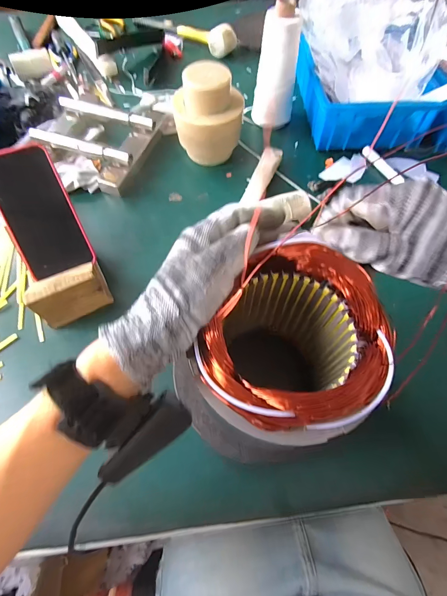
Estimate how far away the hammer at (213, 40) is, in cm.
71.4
